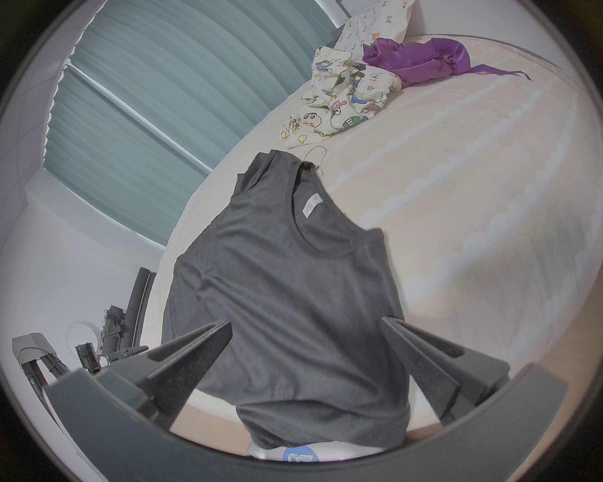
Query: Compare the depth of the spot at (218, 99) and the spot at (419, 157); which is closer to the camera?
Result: the spot at (419, 157)
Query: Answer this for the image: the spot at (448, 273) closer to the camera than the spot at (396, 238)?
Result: yes
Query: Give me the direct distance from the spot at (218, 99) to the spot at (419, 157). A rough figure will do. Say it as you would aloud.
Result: one hundred sixty-five centimetres
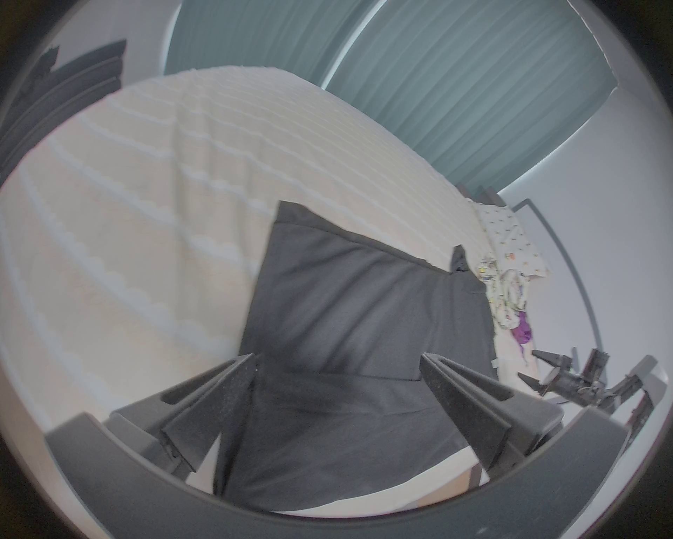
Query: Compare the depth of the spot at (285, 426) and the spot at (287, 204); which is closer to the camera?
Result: the spot at (285, 426)
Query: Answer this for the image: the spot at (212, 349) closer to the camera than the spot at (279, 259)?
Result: yes
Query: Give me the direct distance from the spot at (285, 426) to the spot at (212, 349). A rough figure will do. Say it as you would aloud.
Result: eight centimetres
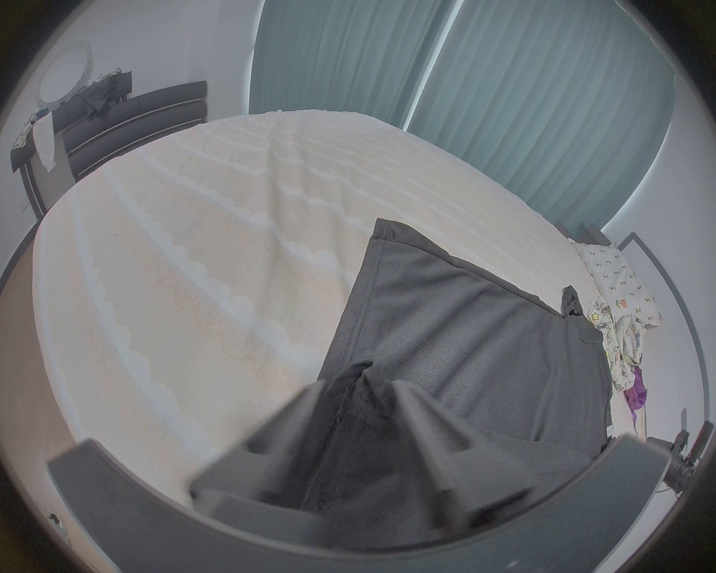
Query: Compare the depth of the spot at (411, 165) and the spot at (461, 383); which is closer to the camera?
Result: the spot at (461, 383)
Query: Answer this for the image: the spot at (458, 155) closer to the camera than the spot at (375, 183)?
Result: no
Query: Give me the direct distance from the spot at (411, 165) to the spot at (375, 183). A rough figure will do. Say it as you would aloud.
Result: twenty-two centimetres
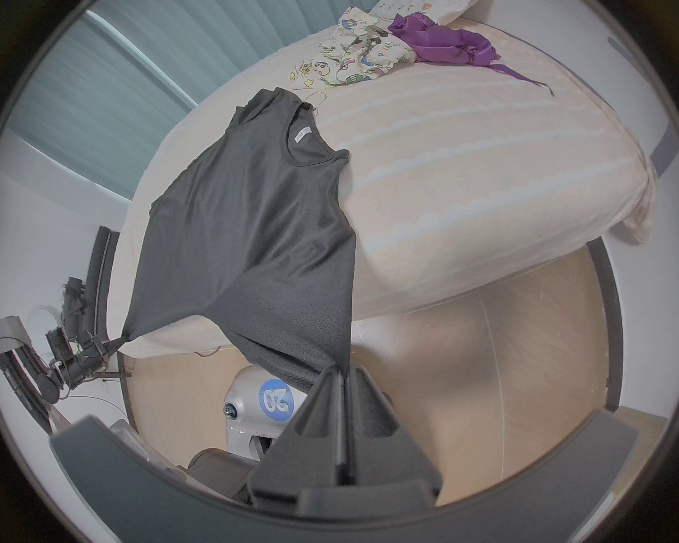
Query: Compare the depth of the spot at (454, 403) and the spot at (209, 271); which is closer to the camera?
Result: the spot at (209, 271)
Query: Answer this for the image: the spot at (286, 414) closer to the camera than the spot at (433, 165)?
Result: no
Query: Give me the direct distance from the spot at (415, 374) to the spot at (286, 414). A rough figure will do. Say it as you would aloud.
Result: thirty-eight centimetres
